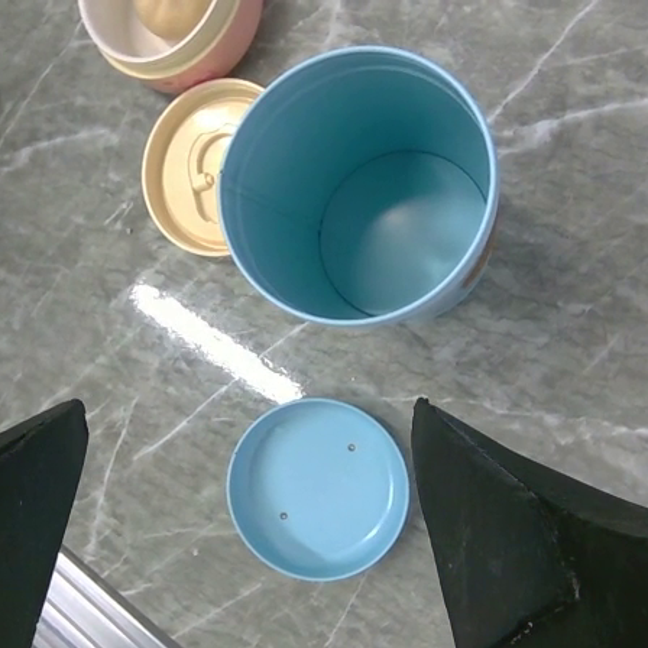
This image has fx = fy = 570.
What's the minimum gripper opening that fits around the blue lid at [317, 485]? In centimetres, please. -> 11.3 cm
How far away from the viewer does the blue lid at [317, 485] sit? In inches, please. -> 14.7 in
